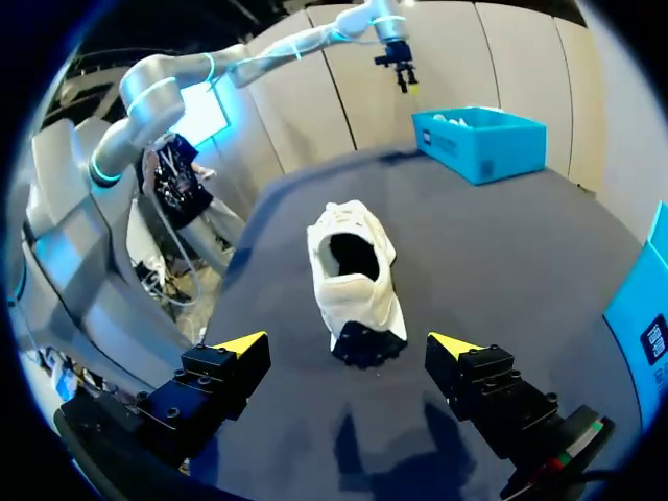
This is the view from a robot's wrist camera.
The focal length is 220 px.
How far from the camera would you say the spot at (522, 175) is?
426 millimetres

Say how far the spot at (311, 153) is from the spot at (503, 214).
1763 millimetres

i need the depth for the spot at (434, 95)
1405 millimetres

